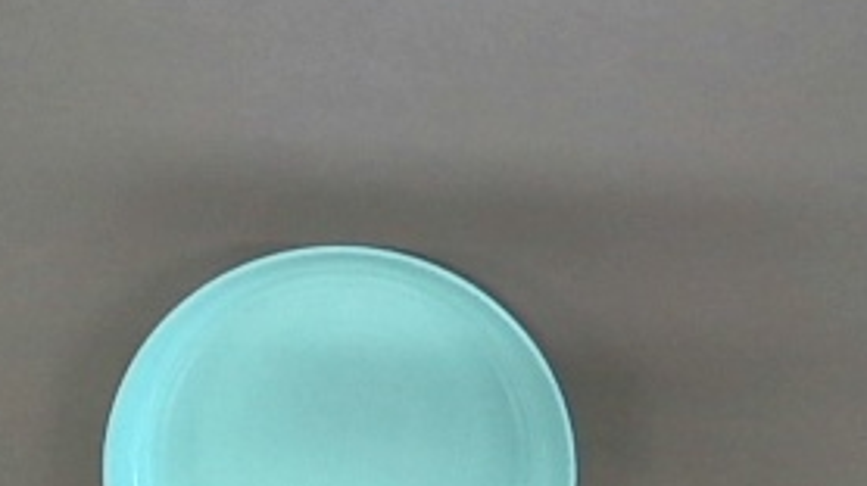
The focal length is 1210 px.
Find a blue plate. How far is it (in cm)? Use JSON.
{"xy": [341, 437], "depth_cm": 52.8}
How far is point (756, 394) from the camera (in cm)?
52.8
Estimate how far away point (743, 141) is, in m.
0.52
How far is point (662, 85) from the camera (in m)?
0.51
